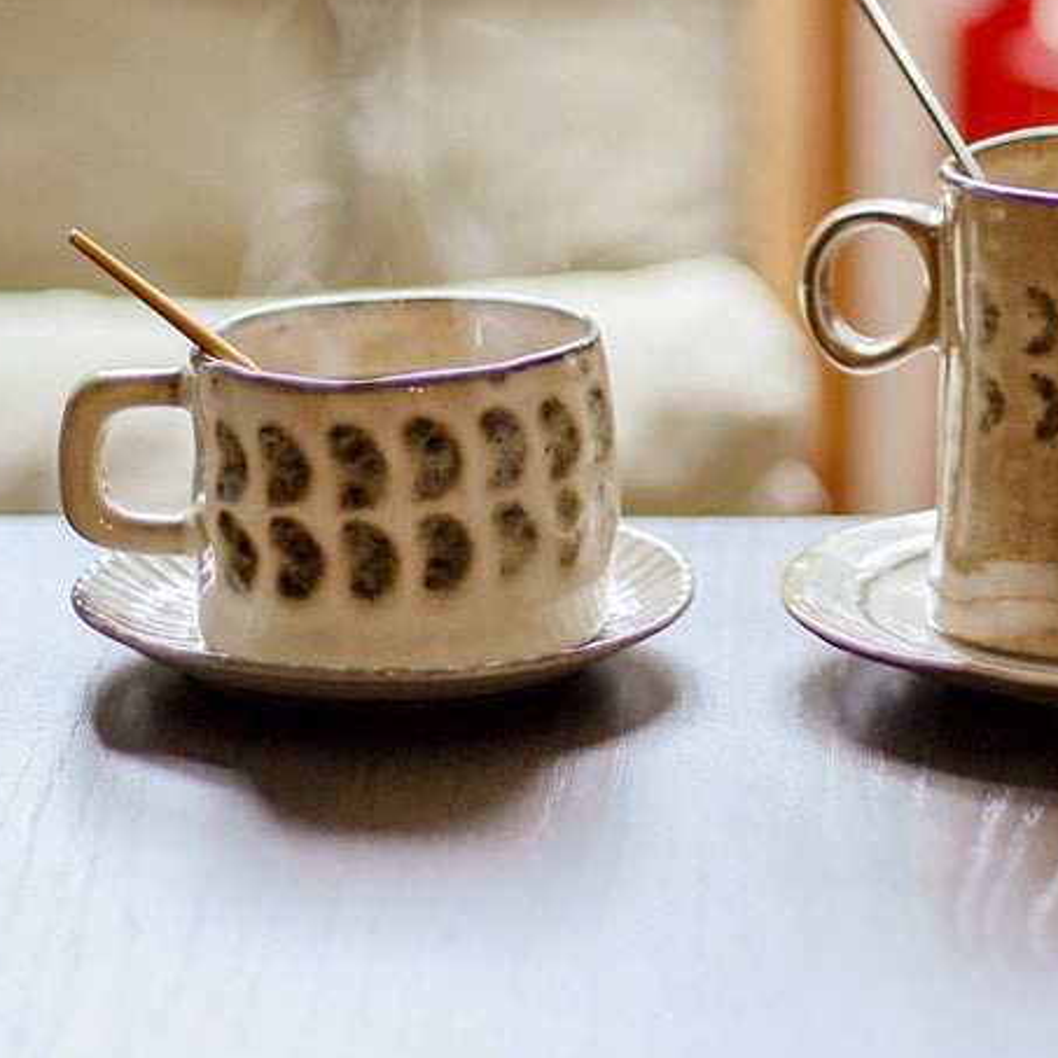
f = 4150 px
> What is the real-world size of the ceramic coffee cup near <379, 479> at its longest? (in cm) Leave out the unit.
11.6
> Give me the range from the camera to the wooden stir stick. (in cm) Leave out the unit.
88.3
